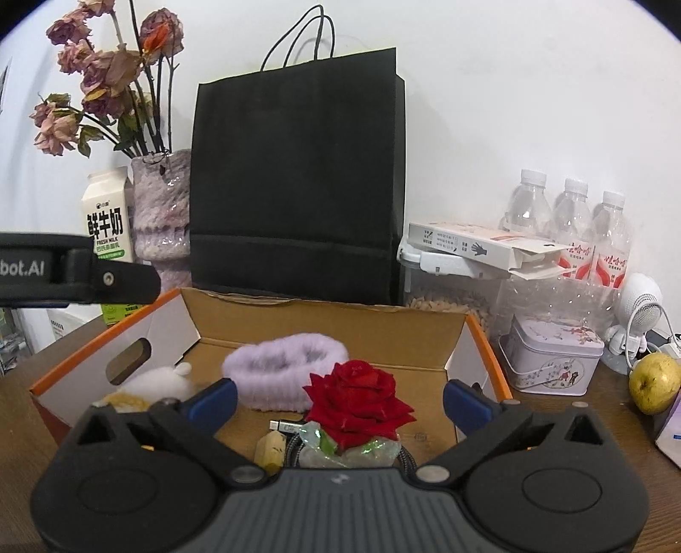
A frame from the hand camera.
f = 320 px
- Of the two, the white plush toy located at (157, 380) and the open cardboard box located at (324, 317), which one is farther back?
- the open cardboard box
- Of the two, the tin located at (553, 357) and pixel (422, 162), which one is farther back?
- pixel (422, 162)
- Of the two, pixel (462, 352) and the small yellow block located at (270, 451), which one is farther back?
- pixel (462, 352)
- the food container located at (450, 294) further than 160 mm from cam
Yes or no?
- yes
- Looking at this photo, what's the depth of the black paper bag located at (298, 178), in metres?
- around 0.296 m
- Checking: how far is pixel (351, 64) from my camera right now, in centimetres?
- around 23.3 cm
